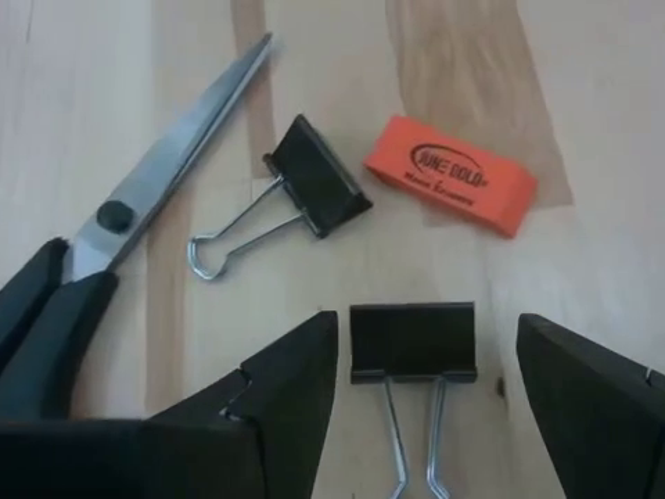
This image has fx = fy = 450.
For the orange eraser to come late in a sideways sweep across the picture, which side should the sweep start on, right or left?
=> left
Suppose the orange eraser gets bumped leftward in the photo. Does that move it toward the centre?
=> yes
